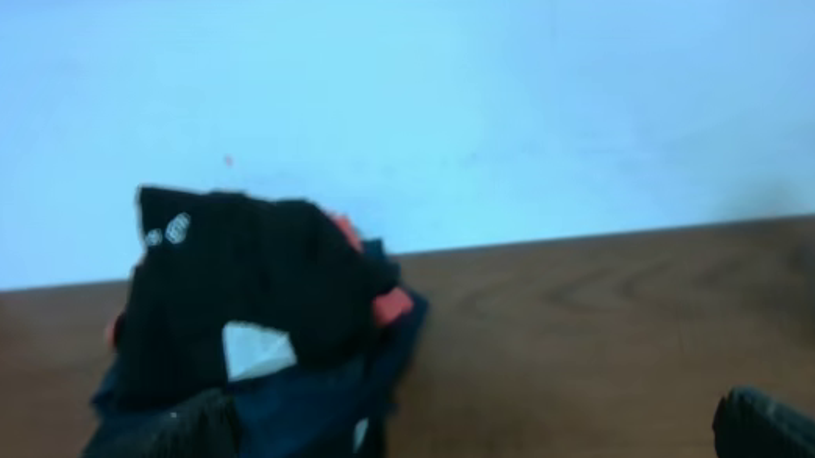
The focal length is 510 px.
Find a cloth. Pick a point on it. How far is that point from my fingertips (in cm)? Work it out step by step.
Where the fingertips would meet: at (475, 415), depth ≈ 9.5 cm
Cloth: at (252, 263), depth ≈ 45.7 cm
Forward = object depth − fingertip depth = 45.7 − 9.5 = 36.2 cm
Right of the fingertips ≈ -20.6 cm
Down from the fingertips ≈ -0.8 cm
Total distance = √(forward² + right² + down²) = √(36.2² + (-20.6)² + (-0.8)²) = 41.7 cm
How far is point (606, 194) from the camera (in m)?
0.665
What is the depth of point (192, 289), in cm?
43.2
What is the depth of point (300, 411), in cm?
42.7
